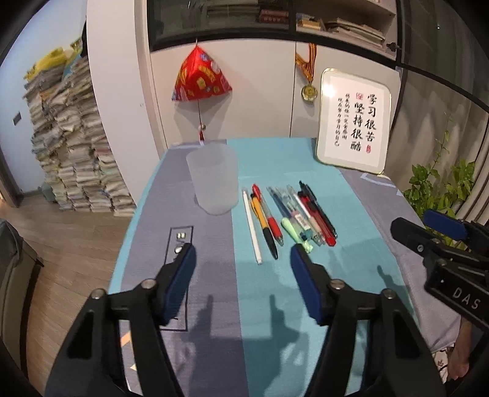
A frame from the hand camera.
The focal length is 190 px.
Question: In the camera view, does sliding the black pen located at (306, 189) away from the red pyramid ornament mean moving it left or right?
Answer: right

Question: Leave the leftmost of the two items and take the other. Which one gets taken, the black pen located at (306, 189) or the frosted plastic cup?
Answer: the black pen

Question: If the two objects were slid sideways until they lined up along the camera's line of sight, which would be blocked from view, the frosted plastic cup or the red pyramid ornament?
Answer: the red pyramid ornament

